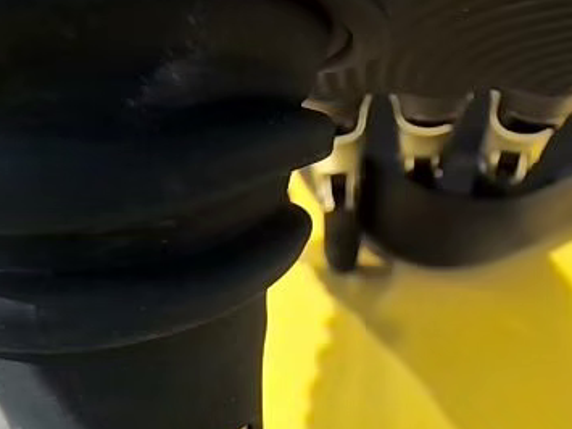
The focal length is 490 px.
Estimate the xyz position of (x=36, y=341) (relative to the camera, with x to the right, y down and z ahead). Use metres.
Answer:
(-0.025, 0.013, 0.051)

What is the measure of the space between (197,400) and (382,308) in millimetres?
93

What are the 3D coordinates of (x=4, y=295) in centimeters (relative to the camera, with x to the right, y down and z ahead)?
(-2.8, 0.8, 5.2)

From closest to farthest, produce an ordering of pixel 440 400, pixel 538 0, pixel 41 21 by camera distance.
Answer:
pixel 41 21 → pixel 538 0 → pixel 440 400

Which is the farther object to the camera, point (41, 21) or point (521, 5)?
point (521, 5)

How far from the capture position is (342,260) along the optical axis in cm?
15.4

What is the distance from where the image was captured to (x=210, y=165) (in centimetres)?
5.1

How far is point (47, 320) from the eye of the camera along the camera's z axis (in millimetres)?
51

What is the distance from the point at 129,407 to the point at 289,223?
30mm

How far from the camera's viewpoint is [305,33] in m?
0.058

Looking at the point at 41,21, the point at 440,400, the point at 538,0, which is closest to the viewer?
the point at 41,21

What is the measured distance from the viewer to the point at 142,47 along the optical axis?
0.156 ft

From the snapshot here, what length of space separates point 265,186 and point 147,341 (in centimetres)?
2.2

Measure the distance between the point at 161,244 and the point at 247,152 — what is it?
0.013 meters

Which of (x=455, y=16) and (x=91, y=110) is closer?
(x=91, y=110)

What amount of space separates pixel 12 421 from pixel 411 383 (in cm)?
9.4

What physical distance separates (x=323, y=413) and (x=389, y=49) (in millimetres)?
89

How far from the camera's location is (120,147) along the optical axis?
48 millimetres

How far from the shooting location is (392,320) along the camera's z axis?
141 millimetres

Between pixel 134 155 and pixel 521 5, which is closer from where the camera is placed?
pixel 134 155

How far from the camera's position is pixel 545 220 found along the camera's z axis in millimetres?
141

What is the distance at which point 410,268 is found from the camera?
6.06 inches

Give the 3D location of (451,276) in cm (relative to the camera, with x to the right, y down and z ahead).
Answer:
(5.3, 2.0, 15.0)
